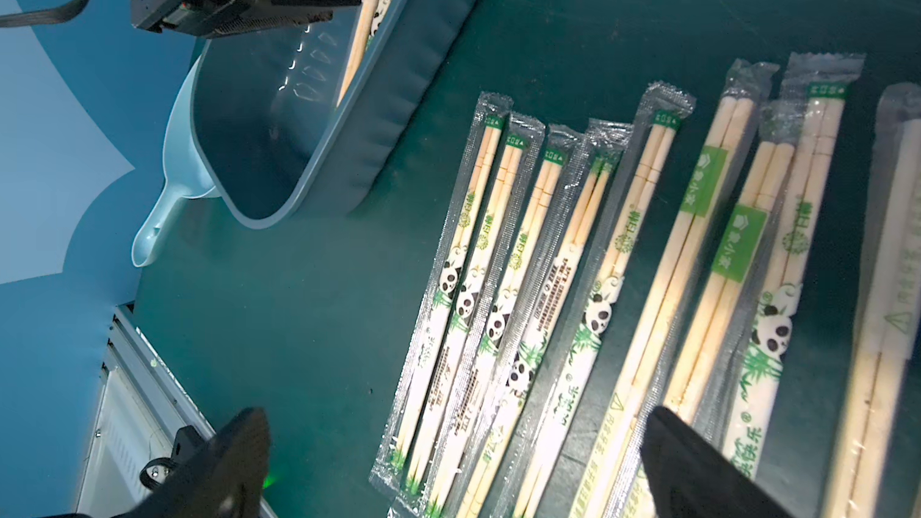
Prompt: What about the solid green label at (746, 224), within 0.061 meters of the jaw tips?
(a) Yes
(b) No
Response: b

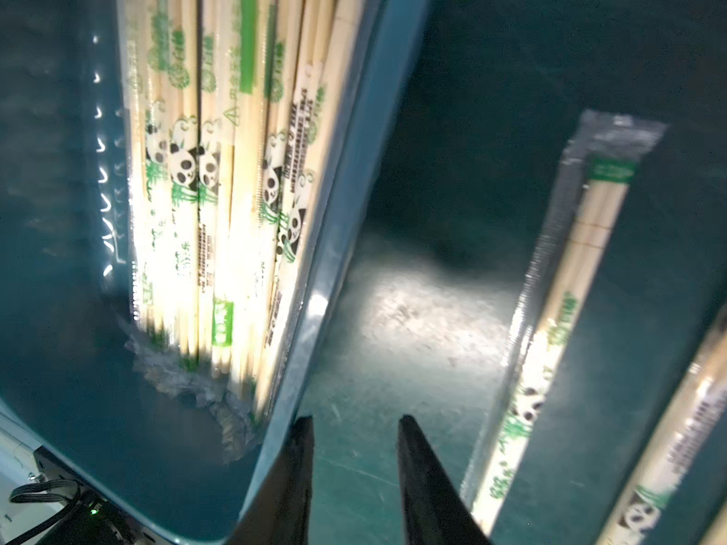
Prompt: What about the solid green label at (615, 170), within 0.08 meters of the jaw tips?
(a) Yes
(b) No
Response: b

